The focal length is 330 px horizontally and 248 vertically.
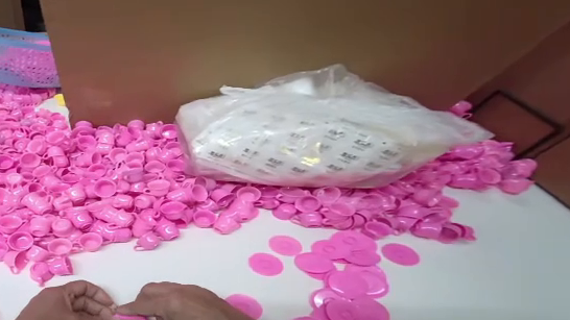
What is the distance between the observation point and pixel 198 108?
18.84 inches

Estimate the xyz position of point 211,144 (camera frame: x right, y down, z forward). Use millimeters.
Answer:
(-80, -29, 421)

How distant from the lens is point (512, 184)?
70.6cm

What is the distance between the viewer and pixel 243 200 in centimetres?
47.1

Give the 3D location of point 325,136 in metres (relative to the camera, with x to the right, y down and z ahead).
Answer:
(0.039, -0.032, 0.457)

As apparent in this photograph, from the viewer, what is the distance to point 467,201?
0.624 meters

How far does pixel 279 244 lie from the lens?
0.450 m

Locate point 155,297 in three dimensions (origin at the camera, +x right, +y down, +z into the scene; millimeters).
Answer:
(-94, 153, 251)

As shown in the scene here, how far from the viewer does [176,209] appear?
39.5 centimetres

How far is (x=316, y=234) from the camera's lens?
490 mm

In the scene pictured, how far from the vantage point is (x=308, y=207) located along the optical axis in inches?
19.67

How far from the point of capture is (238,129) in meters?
0.432
